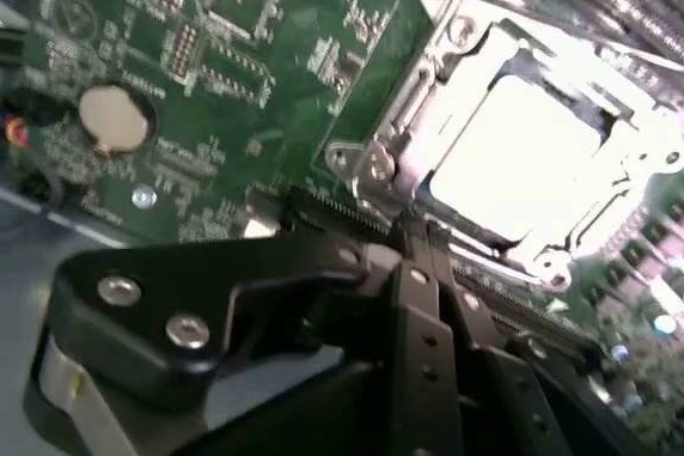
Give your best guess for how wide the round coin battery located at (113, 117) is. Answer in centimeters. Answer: 2.1 cm
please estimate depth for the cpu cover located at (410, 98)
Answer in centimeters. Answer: 14.0 cm
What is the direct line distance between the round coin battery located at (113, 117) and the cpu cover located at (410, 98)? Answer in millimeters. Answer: 91 mm
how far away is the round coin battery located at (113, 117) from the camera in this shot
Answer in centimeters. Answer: 14.4 cm
